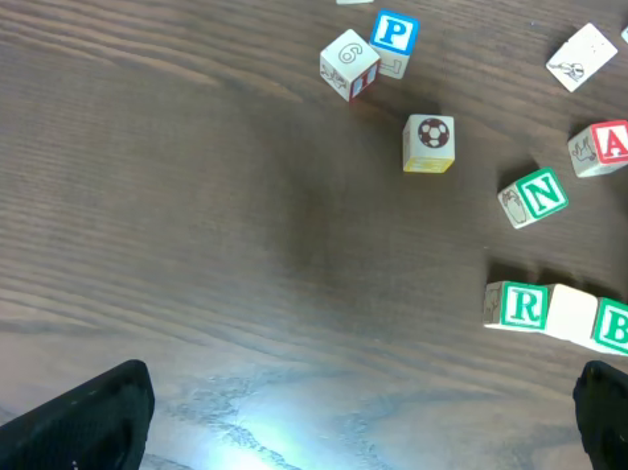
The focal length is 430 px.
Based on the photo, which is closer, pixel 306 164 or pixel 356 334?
pixel 356 334

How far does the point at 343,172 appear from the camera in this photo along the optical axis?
12.01 inches

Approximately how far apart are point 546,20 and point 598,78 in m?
0.063

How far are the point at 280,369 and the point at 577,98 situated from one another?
0.298 m

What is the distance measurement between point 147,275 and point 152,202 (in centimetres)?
4.9

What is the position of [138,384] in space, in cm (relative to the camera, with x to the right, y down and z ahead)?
(-3.8, 3.2, 9.7)

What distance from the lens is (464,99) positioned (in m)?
0.314

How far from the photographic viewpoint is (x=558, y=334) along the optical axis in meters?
0.253

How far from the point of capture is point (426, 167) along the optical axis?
29.2 centimetres

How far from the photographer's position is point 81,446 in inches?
3.18

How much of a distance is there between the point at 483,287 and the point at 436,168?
0.292 feet

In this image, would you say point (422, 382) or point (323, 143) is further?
point (323, 143)

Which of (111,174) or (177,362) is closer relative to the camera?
(177,362)

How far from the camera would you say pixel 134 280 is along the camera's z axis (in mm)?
294

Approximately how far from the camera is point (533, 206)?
10.52 inches

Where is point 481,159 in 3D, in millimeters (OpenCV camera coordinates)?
(124, -56, 305)

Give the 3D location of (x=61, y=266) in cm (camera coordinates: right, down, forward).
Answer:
(-16.3, 2.0, 29.7)

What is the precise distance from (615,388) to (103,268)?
0.964 feet

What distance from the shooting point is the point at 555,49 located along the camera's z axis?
32.1 centimetres

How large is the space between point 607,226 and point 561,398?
0.422 ft

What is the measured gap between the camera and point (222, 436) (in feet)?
0.902
